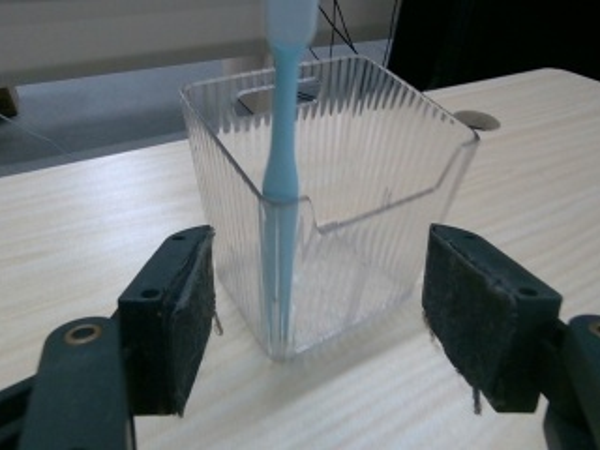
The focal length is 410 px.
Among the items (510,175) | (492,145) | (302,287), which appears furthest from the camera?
(492,145)

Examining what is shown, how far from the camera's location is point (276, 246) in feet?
0.495

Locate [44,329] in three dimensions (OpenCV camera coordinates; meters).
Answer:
(-0.140, 0.057, 0.218)

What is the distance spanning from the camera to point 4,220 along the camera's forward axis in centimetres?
29.2

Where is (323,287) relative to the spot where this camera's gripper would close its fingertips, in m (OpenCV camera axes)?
(0.004, 0.021, 0.069)

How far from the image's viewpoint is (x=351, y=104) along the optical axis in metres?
0.242

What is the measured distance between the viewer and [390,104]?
22.2 cm

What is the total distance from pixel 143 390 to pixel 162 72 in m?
2.559

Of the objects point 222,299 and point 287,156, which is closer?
point 287,156

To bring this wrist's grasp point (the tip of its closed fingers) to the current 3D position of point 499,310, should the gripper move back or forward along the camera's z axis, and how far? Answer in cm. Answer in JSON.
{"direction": "back", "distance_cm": 4.0}

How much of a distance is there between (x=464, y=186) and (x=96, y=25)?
137.8cm

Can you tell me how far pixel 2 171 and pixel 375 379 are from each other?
1.776 meters

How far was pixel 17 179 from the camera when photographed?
13.15 inches

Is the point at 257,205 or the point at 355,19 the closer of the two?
the point at 257,205

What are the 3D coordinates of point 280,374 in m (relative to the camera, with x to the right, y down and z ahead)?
(-0.010, 0.075, 0.204)

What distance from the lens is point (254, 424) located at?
18.4cm

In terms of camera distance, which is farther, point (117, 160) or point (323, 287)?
point (117, 160)

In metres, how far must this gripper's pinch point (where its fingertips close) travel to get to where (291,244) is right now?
0.039

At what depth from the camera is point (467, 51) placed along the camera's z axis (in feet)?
4.263

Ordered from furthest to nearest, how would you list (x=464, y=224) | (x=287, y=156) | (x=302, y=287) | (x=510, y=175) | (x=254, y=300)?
(x=510, y=175) → (x=464, y=224) → (x=254, y=300) → (x=302, y=287) → (x=287, y=156)

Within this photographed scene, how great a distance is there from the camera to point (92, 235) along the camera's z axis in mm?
283

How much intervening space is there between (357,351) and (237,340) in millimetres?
64

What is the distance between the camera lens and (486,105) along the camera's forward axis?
47.5 cm

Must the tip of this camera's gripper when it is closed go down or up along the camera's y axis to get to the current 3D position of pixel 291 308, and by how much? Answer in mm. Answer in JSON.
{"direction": "down", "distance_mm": 29}

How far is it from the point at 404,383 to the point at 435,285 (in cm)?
12.4

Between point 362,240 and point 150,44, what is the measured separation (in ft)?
4.865

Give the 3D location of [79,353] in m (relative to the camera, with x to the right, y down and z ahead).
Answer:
(-0.033, 0.019, 0.060)
